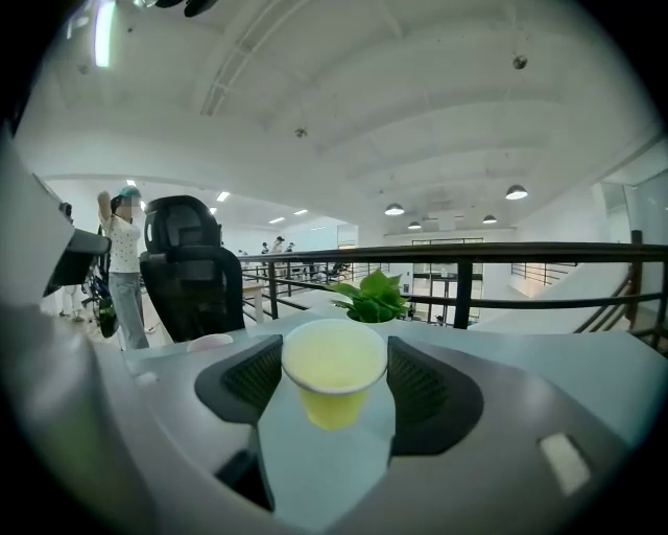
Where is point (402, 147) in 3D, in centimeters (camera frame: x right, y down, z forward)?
(168.0, -282.0, 320.4)

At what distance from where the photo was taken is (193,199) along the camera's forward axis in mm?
348

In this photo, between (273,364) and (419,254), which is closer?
(273,364)

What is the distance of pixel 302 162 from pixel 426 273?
23.330 ft

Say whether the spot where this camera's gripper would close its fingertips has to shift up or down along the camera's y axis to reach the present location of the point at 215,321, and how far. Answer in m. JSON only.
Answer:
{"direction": "down", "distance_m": 0.144}

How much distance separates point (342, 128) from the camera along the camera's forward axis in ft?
9.003

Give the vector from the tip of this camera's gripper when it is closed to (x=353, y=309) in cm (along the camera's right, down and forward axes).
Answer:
(5.0, 5.0, 23.2)

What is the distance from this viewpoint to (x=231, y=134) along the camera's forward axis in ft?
6.766

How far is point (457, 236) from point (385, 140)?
15.653 feet

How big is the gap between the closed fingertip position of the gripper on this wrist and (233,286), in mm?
406

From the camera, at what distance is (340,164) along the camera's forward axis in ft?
13.393

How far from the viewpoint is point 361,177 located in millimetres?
4639

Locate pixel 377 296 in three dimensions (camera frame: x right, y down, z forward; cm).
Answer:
(8.7, 6.6, 30.5)

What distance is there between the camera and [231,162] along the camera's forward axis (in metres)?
2.249

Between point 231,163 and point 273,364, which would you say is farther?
point 231,163

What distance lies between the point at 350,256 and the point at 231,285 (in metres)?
0.584

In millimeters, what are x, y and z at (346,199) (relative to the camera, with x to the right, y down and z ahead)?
(387, -2034, 4833)

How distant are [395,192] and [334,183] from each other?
2.273 m

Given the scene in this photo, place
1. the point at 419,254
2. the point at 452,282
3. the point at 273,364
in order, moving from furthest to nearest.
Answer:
the point at 452,282
the point at 419,254
the point at 273,364

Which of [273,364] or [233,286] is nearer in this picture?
[273,364]

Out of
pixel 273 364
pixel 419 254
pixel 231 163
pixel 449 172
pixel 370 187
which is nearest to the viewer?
pixel 273 364

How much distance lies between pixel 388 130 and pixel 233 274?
13.001 feet

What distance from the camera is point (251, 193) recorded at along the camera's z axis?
8.820ft

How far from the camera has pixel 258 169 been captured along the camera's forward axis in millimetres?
2662

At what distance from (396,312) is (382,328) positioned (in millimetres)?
43

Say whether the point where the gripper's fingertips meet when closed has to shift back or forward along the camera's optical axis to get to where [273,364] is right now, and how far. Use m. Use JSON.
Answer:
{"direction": "back", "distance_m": 0.025}

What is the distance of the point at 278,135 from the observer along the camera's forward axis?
2.700 meters
